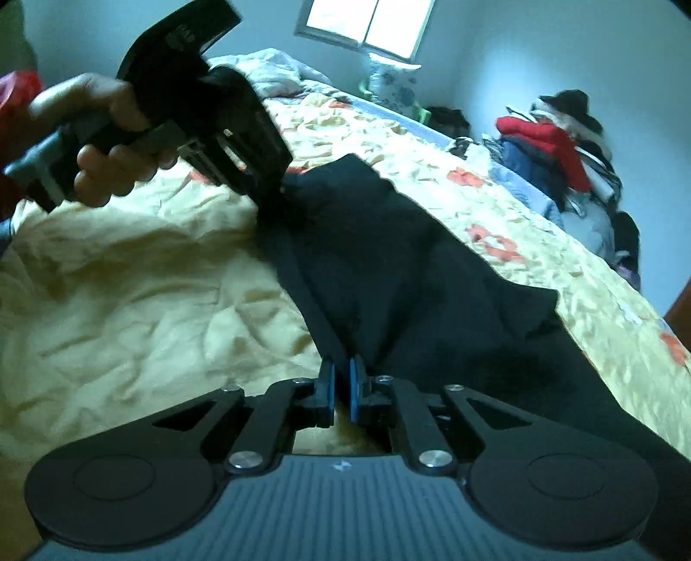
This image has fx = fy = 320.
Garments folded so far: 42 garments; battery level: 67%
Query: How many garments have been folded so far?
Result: So far, 42 garments have been folded.
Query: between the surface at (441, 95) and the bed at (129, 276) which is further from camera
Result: the surface at (441, 95)
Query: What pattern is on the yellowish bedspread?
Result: Reddish-orange flowers
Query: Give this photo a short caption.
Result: Grippers handling dark cloth on a bed
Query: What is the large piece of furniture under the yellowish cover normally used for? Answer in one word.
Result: Sleeping
